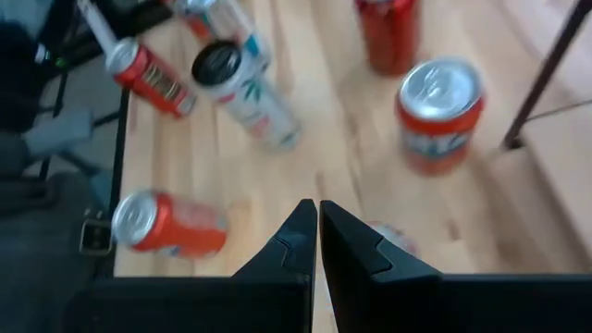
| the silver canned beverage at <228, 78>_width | 1.9 in |
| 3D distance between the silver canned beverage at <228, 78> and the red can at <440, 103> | 6.8 in |
